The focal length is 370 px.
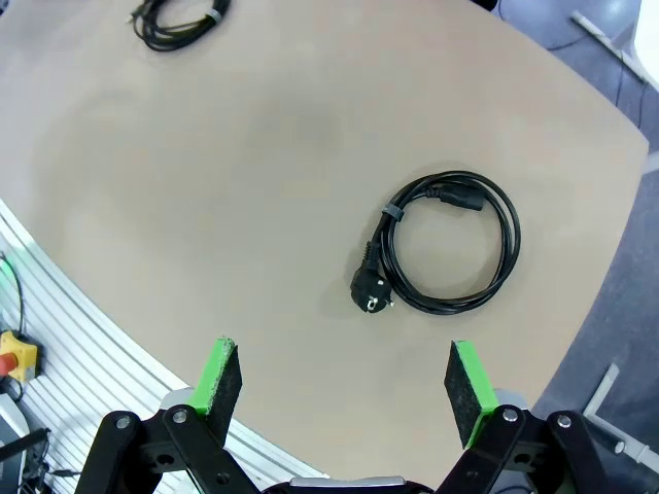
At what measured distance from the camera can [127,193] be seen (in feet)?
1.322

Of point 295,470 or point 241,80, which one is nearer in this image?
point 241,80

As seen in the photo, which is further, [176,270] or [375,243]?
[176,270]

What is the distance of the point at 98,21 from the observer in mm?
424

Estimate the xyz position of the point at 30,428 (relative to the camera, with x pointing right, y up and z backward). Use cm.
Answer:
(-64.9, -37.8, -54.6)

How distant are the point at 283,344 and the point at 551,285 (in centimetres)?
30.7

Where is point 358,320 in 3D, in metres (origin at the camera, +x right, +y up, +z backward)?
(0.028, -0.070, -0.383)

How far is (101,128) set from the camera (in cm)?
41.0

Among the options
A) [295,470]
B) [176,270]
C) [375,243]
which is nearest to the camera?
[375,243]

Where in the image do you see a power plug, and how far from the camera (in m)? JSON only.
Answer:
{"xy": [371, 285], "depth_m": 0.350}

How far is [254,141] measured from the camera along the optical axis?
15.67 inches

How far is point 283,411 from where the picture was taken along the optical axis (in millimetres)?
382

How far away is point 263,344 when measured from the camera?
0.387m

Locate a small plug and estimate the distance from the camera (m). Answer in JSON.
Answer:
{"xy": [176, 21], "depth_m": 0.414}

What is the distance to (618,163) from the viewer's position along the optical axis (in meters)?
0.377

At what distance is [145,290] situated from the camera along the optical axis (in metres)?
0.395

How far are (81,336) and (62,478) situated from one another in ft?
1.188

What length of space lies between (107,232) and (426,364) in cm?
40.4

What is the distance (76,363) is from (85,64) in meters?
0.510
